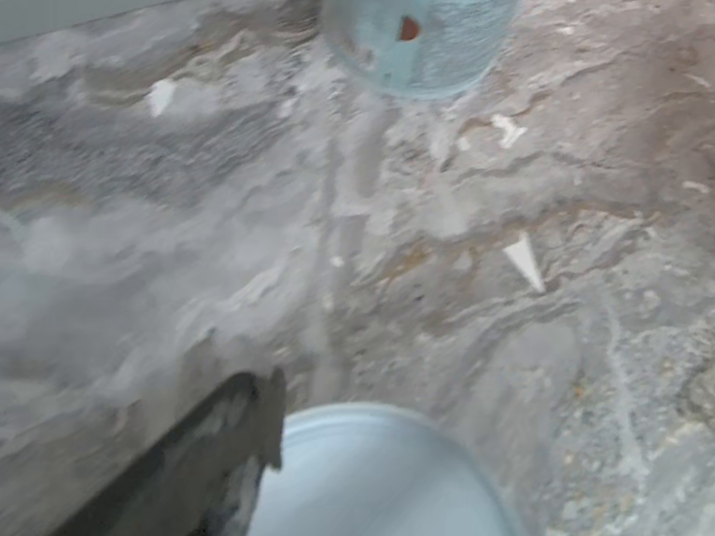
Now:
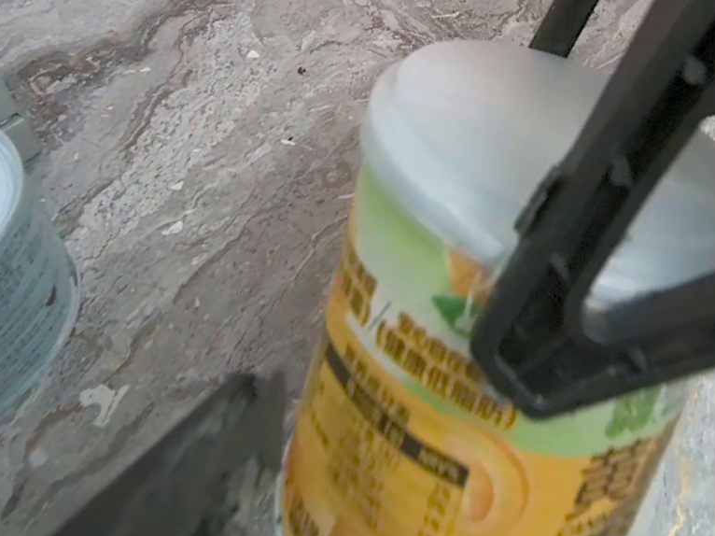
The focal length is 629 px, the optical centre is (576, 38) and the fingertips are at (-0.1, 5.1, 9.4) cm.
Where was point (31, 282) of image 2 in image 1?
[512, 13]
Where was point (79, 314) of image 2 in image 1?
[500, 57]
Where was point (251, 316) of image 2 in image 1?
[613, 128]
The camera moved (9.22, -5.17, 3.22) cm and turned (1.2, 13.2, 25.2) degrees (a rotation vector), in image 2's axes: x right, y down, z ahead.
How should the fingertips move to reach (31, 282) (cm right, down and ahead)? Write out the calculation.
In image 1: (512, 13)
Lens distortion: small
Without the rotation = (512, 13) rotated by (-1.2, -13.2, -25.2) degrees = (362, 89)
Disparity in x = 362 - 31 = 331 px
Pixels from centre = 362 - 576 = -214 px
Depth = (focal length × move right - pixels from centre × move ahead) / disparity = (629 × 9.22 - (-214) × 3.22) / 331 = (5799.38 - (-689.08)) / 331 = 6488.46 / 331 = 19.6 cm
Right of the camera ≈ -17.0 cm
Down from the camera ≈ 7.1 cm
Offset = (right, down, depth) - fingertips = (-17.0, 7.1, 19.6) - (-0.1, 5.1, 9.4) = (-16.9, 2.0, 10.2) cm
Between the fingers? no
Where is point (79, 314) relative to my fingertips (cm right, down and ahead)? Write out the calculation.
In image 1: (500, 57)
Lens distortion: small
Without the rotation = (500, 57) rotated by (-1.2, -13.2, -25.2) degrees = (370, 136)
Disparity in x = 370 - 79 = 291 px
Pixels from centre = 370 - 576 = -206 px
Depth = (focal length × move right - pixels from centre × move ahead) / disparity = (629 × 9.22 - (-206) × 3.22) / 291 = (5799.38 - (-663.32)) / 291 = 6462.7 / 291 = 22.2 cm
Right of the camera ≈ -17.5 cm
Down from the camera ≈ 9.1 cm
Offset = (right, down, depth) - fingertips = (-17.5, 9.1, 22.2) - (-0.1, 5.1, 9.4) = (-17.4, 4.0, 12.8) cm
Between the fingers? no
